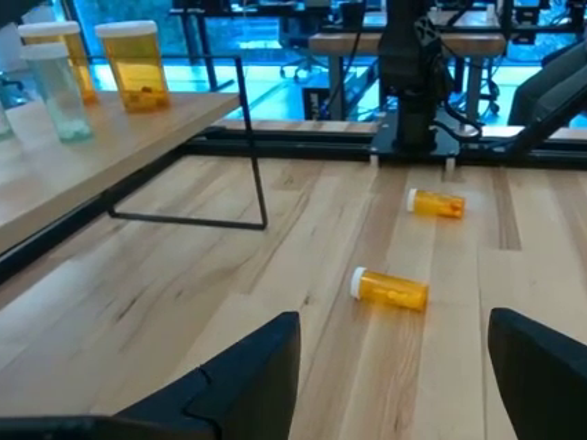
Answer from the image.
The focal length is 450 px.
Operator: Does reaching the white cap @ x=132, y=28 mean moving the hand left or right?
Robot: Left.
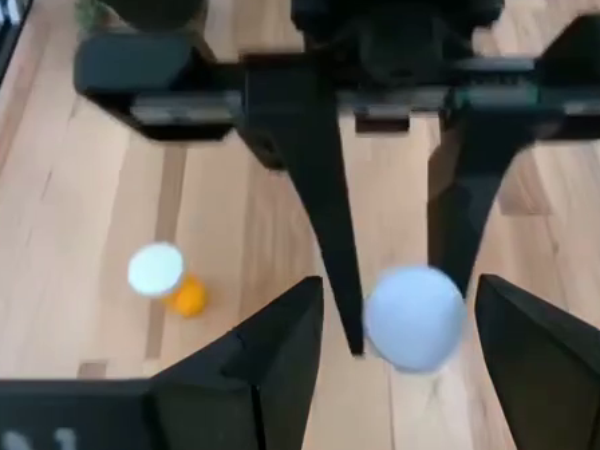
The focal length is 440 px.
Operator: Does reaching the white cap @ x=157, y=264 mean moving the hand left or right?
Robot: Left.
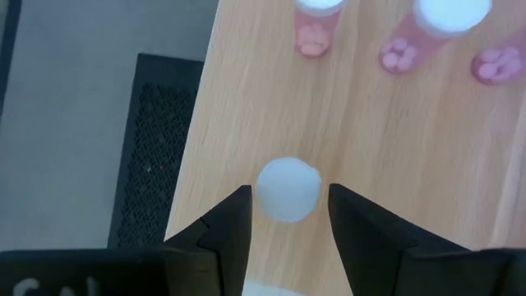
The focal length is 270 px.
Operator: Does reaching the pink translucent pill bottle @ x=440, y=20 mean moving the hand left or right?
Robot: Right.
